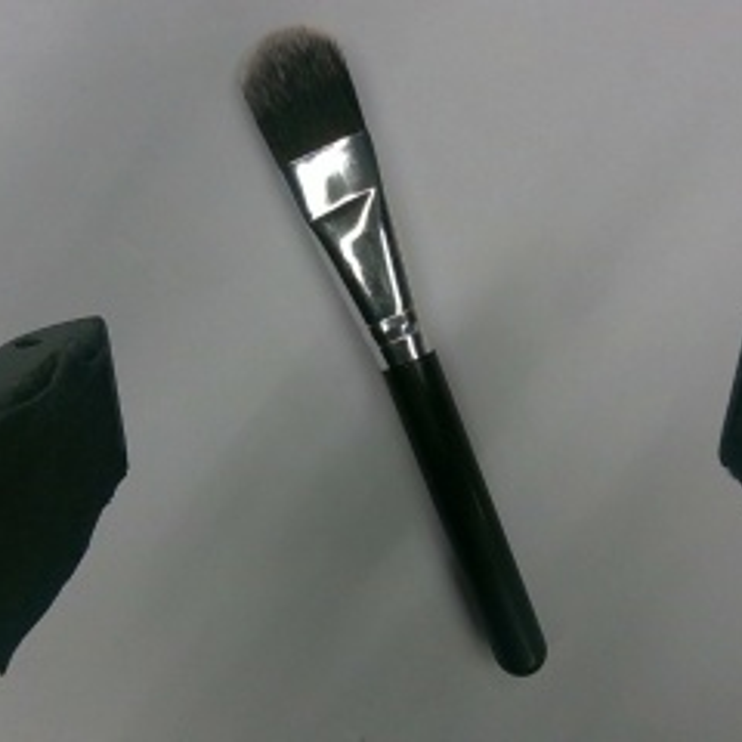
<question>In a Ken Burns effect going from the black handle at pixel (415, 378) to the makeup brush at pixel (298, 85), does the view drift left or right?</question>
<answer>Left</answer>
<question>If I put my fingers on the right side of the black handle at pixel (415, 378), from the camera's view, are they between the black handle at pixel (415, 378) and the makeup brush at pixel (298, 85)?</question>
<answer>No</answer>
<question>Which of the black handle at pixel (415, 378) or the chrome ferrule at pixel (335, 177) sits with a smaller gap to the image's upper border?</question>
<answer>The chrome ferrule</answer>
